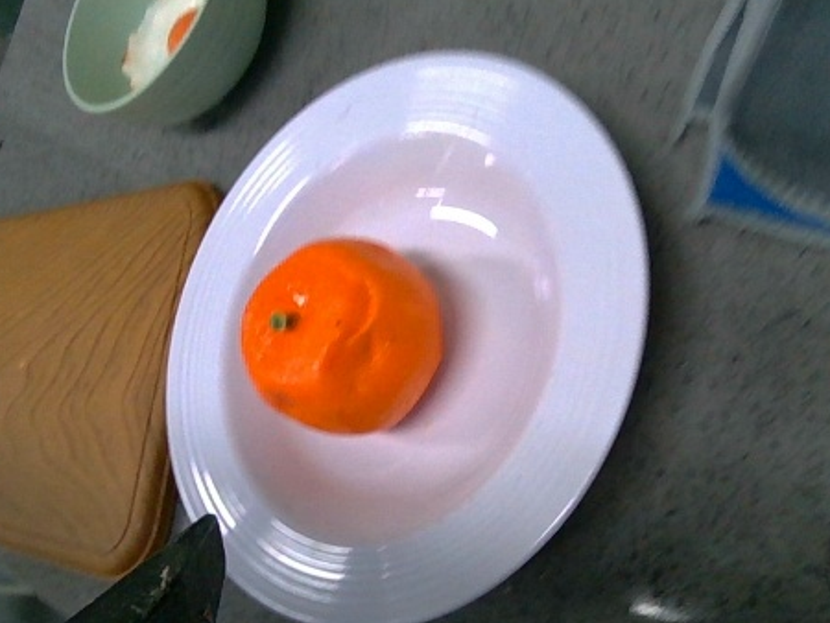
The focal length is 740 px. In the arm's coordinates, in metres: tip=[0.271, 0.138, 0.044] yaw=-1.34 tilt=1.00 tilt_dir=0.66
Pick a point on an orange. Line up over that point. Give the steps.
Orange: pixel (343, 341)
Where the gripper would land: (742, 591)
Offset right in the image: about -0.105 m
Offset up in the image: about 0.080 m
Image right, in the arm's axes = (cos(yaw), sin(yaw)) = (cos(-1.34), sin(-1.34)) = (0.229, -0.973)
Image up, in the arm's axes = (-sin(yaw), cos(yaw)) = (0.973, 0.229)
Move = offset right * image right + offset up * image up = -0.105 * (0.229, -0.973) + 0.080 * (0.973, 0.229) = (0.054, 0.120) m
Target = tip + move = (0.271, 0.138) + (0.054, 0.120) = (0.325, 0.258) m
Distance to move = sqrt(0.054^2 + 0.120^2) = 0.132 m
Already lined up (within 0.02 m)? 0.132 >= 0.02, so no
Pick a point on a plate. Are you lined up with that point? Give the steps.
Plate: pixel (458, 159)
Where the gripper would land: (742, 591)
Offset right in the image: about -0.081 m
Offset up in the image: about 0.163 m
Image right, in the arm's axes = (cos(yaw), sin(yaw)) = (cos(-1.34), sin(-1.34)) = (0.229, -0.973)
Image up, in the arm's axes = (-sin(yaw), cos(yaw)) = (0.973, 0.229)
Move = offset right * image right + offset up * image up = -0.081 * (0.229, -0.973) + 0.163 * (0.973, 0.229) = (0.140, 0.116) m
Target = tip + move = (0.271, 0.138) + (0.140, 0.116) = (0.411, 0.254) m
Distance to move = sqrt(0.140^2 + 0.116^2) = 0.182 m
Lined up (within 0.02 m)? 0.182 >= 0.02, so no
